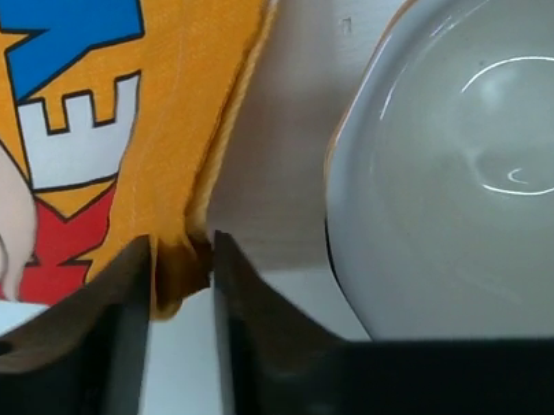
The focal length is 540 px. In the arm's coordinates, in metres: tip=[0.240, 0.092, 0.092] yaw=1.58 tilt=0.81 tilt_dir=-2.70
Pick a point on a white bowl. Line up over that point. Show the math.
White bowl: pixel (487, 147)
Going straight down, the gripper lands at: (182, 246)
Offset right in the picture: about 0.076 m
Offset up in the picture: about 0.024 m
Picture right, in the arm's axes = (cos(yaw), sin(yaw)) = (cos(1.58), sin(1.58)) = (-0.009, 1.000)
Picture up, in the arm's axes = (-sin(yaw), cos(yaw)) = (-1.000, -0.009)
Move = offset right * picture right + offset up * picture up = 0.076 * (-0.009, 1.000) + 0.024 * (-1.000, -0.009) = (-0.025, 0.076) m
Target = tip + move = (0.240, 0.092) + (-0.025, 0.076) = (0.215, 0.168) m
Distance to move = sqrt((-0.025)^2 + 0.076^2) = 0.080 m
Already lined up (within 0.02 m)? 0.080 >= 0.02, so no
